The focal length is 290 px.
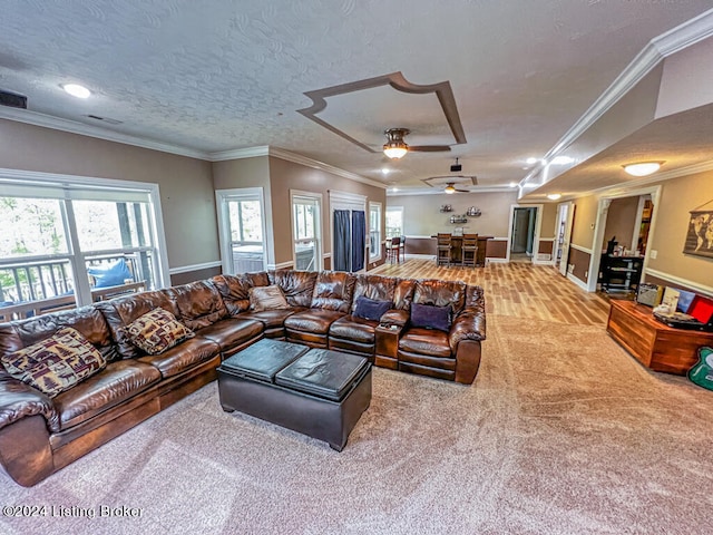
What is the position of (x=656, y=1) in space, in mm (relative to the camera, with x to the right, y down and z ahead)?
(1420, -1257, 1369)

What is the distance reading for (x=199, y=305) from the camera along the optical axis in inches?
133

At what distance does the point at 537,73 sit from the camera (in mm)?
2078

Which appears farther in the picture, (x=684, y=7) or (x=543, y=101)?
(x=543, y=101)

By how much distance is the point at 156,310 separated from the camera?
9.48 ft

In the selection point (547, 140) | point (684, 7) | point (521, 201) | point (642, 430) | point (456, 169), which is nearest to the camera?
point (684, 7)

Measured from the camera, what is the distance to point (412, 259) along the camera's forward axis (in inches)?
441

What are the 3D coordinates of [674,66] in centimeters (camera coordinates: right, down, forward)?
(182, -115, 166)

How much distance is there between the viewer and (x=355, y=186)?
7.17m

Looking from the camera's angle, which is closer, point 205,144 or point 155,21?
point 155,21

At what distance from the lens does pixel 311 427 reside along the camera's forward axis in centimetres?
208

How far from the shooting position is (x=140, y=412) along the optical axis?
2.29 m

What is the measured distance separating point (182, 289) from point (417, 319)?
9.01ft

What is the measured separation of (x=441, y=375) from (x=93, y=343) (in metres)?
3.18

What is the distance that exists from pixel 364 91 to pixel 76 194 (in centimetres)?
355

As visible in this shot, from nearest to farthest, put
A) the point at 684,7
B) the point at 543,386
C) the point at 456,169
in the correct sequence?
the point at 684,7 < the point at 543,386 < the point at 456,169

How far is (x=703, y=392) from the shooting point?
2699 millimetres

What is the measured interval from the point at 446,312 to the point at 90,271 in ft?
14.4

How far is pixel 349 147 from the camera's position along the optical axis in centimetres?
432

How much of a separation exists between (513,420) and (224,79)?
352cm

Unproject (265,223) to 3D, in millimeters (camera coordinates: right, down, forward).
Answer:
(-1438, -697, 4586)

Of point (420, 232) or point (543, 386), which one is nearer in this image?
point (543, 386)

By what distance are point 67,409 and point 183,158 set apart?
3724mm
